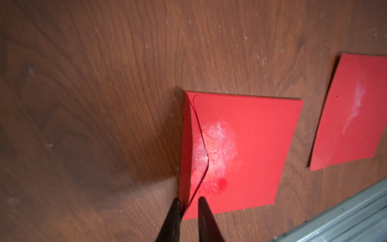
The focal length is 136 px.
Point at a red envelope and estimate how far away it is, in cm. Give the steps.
Position in the image: (246, 150)
Opposite edges: (236, 210), (244, 96)
Apparent size = sqrt((244 - 236)**2 + (210 - 96)**2) = 114 px
True size ~ 10.4 cm
Depth = focal length * true size / apparent size = 136 * 10.4 / 114 = 12.4 cm
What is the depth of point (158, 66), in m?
0.09
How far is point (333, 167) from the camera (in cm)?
16.8
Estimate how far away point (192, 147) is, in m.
0.09
